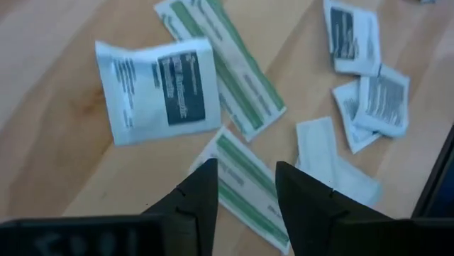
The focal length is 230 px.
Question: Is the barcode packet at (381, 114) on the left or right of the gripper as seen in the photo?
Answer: right

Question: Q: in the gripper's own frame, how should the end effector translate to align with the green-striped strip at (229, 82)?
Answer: left 0.4 inches / up 1.4 inches

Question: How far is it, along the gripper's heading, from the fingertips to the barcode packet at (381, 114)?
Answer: 2.8 inches

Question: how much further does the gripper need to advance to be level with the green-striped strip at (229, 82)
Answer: 1.4 inches

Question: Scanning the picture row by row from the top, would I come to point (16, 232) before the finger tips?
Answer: no

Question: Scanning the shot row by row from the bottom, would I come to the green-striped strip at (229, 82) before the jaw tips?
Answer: no

